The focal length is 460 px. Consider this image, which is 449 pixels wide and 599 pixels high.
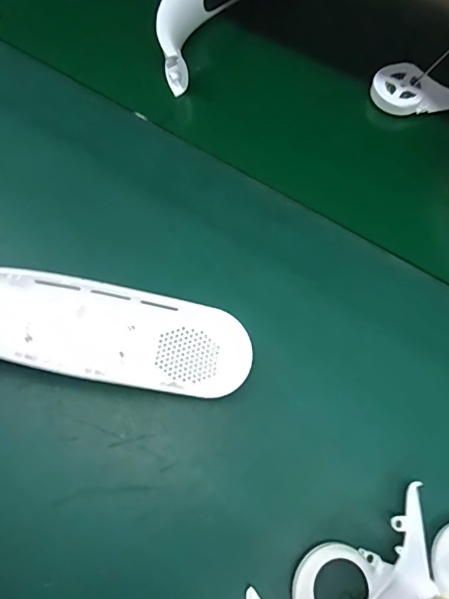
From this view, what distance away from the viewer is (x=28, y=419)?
0.941 ft

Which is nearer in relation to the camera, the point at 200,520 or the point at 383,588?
the point at 383,588

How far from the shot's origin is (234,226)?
0.317 meters

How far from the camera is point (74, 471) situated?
27.4 cm

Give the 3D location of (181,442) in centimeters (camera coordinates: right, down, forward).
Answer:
(-2.4, 8.2, 27.7)

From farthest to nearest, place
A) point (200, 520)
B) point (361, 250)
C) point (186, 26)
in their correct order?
point (186, 26)
point (361, 250)
point (200, 520)

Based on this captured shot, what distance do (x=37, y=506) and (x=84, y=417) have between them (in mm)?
50

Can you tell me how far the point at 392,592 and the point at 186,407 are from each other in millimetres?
141

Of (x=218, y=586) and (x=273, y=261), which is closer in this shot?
(x=218, y=586)

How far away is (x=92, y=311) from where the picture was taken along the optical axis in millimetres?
275

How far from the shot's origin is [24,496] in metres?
0.272

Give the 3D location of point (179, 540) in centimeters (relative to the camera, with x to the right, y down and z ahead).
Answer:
(-2.4, 12.9, 26.3)

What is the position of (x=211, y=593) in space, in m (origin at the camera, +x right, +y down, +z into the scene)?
(-0.006, 0.151, 0.254)

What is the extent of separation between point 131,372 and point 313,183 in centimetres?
23.4

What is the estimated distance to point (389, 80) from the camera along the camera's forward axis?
1.154 ft

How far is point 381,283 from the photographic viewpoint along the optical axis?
0.977 ft

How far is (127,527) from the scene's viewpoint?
10.49 inches

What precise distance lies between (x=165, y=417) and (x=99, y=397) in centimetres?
4.2

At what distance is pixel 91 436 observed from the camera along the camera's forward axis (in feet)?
0.919

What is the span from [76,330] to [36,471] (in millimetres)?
82

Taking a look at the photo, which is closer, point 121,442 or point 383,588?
point 383,588

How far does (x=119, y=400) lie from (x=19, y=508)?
0.075 metres

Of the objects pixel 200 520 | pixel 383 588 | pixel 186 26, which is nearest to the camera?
pixel 383 588
